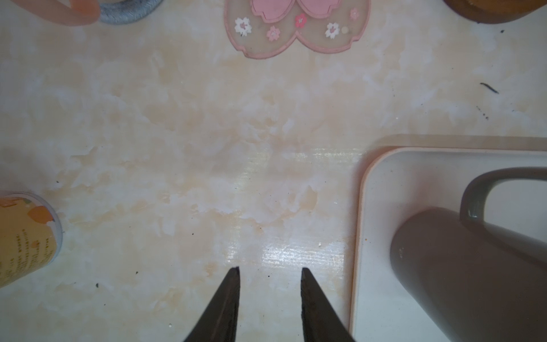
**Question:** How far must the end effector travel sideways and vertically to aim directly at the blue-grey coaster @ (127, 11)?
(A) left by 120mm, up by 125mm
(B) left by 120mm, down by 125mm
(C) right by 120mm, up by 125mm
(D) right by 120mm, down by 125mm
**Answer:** (A)

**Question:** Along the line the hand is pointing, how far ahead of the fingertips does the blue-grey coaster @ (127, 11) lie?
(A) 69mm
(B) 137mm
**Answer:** (B)

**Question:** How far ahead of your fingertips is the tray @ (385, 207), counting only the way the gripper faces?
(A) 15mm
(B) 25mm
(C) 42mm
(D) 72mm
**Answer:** (D)

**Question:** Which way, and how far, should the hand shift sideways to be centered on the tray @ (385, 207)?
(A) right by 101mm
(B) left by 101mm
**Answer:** (A)

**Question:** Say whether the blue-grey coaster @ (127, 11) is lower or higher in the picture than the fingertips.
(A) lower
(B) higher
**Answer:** (B)

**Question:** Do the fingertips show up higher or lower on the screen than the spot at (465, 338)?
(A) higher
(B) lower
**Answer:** (A)

